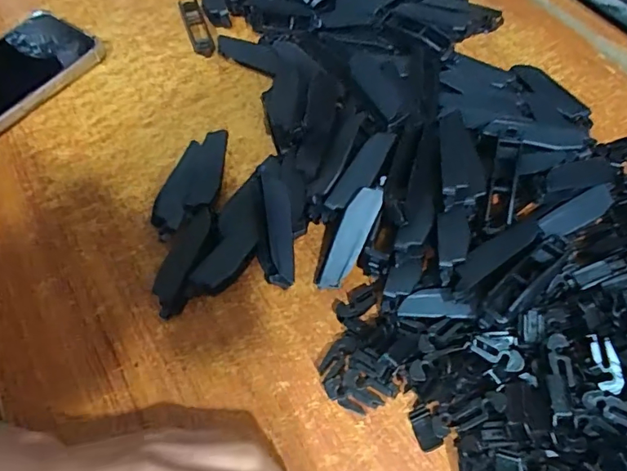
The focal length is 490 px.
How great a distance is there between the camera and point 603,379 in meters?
0.231

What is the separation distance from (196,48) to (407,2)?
0.187 metres

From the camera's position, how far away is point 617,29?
406mm

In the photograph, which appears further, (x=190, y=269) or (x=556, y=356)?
(x=190, y=269)

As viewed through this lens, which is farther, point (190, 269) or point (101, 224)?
point (101, 224)

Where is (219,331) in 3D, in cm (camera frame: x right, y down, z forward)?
(-5.5, 5.7, 29.4)

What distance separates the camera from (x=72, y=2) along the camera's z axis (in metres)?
0.465

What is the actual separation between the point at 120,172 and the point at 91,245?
61mm

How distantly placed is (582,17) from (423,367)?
359 mm

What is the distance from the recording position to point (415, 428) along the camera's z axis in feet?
0.835

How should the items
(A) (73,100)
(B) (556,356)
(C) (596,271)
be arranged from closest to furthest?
(B) (556,356)
(C) (596,271)
(A) (73,100)

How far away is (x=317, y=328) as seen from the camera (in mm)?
290

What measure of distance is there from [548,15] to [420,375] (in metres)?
0.354

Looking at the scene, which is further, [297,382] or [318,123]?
[318,123]

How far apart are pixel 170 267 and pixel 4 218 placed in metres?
0.132

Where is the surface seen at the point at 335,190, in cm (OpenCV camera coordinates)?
(1.4, -2.7, 29.6)

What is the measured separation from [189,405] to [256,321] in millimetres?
58

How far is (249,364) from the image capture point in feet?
0.924

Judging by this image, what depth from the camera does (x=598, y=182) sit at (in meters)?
0.303

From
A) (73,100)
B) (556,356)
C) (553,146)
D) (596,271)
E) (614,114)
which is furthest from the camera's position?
(73,100)

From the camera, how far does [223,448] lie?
0.714 ft

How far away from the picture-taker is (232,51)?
39.7 cm

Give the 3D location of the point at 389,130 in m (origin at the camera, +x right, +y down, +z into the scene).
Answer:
(0.050, -0.068, 0.312)
